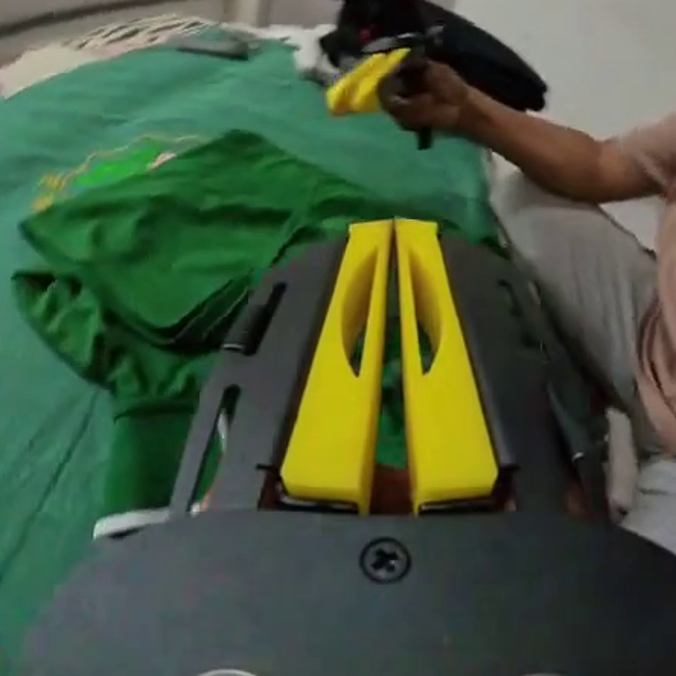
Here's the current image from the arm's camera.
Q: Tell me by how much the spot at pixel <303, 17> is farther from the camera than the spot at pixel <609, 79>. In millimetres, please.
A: 368 mm
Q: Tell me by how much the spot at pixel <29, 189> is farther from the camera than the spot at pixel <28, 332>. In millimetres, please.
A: 115 mm
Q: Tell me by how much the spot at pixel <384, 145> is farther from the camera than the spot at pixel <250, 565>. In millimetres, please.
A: 669 mm
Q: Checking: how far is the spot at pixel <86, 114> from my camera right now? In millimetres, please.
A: 543 mm
